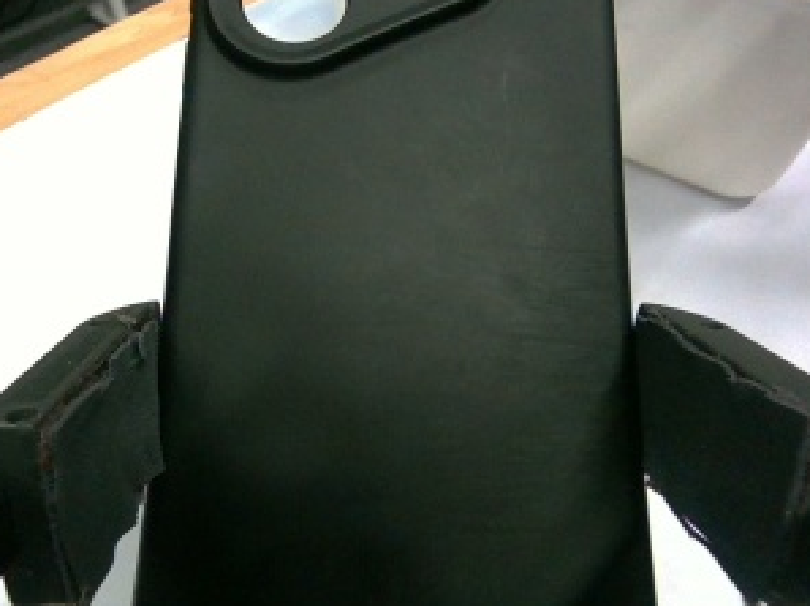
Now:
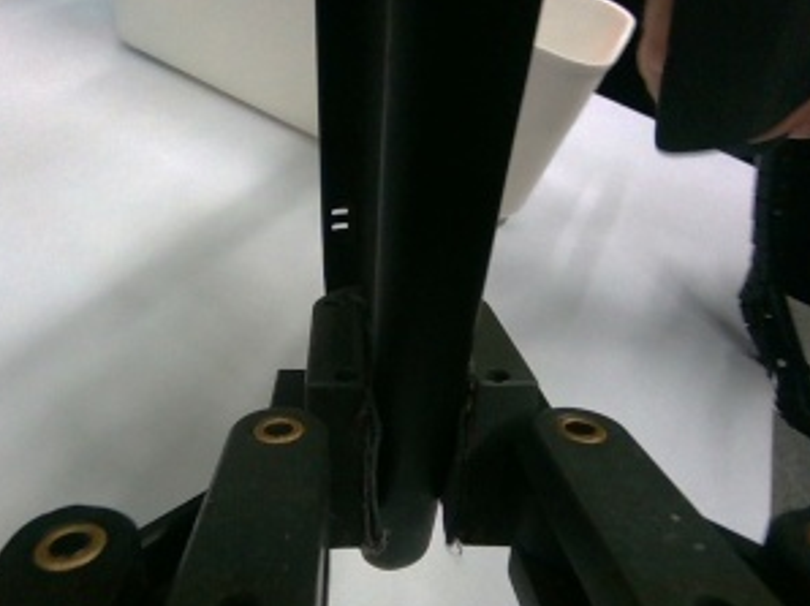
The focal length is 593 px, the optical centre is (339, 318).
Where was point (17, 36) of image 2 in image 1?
hidden
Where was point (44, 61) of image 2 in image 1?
hidden
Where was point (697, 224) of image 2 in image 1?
out of view
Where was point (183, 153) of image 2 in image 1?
hidden
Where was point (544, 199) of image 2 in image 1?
[808, 170]
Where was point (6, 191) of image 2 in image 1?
hidden
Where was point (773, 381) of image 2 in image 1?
out of view
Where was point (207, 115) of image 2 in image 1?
hidden
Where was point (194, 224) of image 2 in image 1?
hidden
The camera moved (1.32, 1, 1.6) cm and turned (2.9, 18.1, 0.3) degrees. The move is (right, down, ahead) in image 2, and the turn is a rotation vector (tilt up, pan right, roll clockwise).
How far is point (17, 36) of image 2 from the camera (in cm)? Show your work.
In image 1: hidden, so can't triangulate
Depth by eye: about 34.4 cm
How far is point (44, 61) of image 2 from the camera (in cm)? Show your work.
In image 1: hidden, so can't triangulate
Depth by eye: about 33.3 cm
